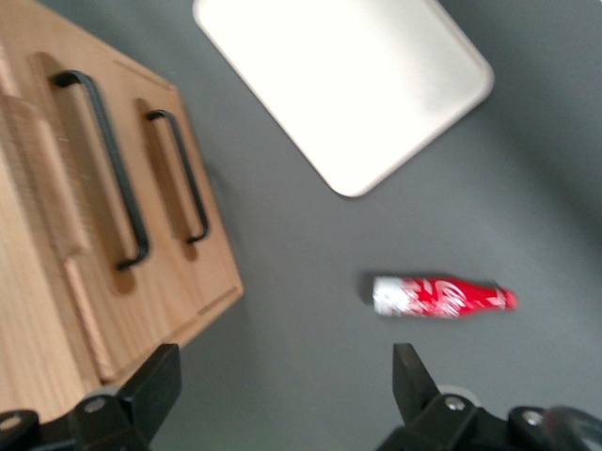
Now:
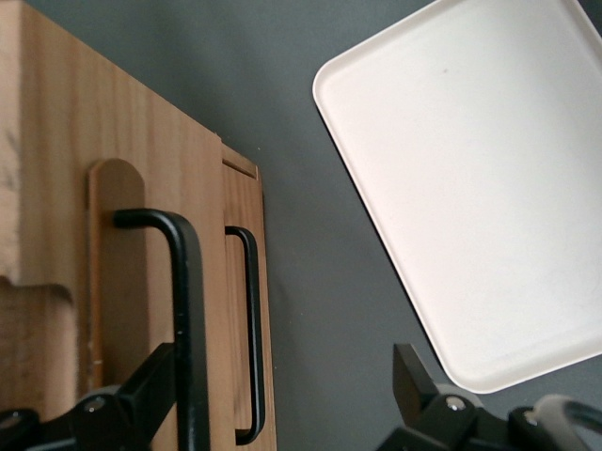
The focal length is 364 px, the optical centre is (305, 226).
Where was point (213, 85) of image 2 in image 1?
[122, 30]
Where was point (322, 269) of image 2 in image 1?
[236, 147]
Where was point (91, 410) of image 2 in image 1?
on the gripper
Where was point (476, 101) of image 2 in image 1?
out of view
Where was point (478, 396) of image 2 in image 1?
[357, 202]
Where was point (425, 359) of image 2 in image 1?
[319, 188]
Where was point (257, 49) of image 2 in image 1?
out of view
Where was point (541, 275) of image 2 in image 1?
[379, 110]
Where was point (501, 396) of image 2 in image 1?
[372, 198]
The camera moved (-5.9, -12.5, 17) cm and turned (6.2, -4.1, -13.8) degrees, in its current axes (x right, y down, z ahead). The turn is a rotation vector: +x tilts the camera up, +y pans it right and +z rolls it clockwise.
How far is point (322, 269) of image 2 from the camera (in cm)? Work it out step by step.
Match in image 1: (236, 147)
Lens distortion: small
Corrected for the turn = (236, 147) rotated by (-6.2, 4.1, 13.8) degrees = (279, 177)
Parallax in y = 177 - 269 = -92 px
Pixels from centre = 177 - 226 = -49 px
Depth = (focal length × move down - pixels from centre × move ahead) / parallax = (364 × (-12.5) - (-49) × 17) / (-92) = (-4550 - (-833)) / (-92) = -3717 / (-92) = 40.4 cm
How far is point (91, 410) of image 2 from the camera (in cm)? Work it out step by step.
Match in image 1: it moves with the camera, so can't triangulate
Depth ≈ 9.6 cm
